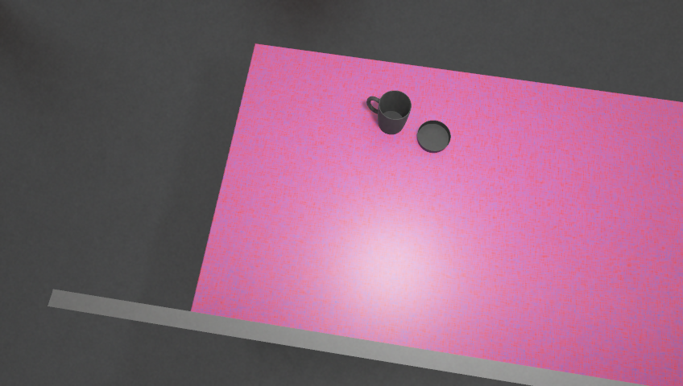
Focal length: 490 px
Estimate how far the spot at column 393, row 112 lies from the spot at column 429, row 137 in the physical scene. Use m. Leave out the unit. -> 0.107
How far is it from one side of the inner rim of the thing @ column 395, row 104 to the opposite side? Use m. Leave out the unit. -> 0.071
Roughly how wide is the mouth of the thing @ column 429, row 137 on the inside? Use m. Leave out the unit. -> 0.078
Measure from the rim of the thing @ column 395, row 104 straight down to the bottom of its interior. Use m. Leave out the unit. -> 0.091
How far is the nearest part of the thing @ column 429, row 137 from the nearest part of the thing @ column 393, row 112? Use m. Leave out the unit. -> 0.034
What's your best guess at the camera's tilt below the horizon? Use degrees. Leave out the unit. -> 73
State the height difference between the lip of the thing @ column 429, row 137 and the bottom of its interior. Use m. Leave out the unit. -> 0.015
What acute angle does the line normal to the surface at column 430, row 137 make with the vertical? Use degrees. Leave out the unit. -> 0
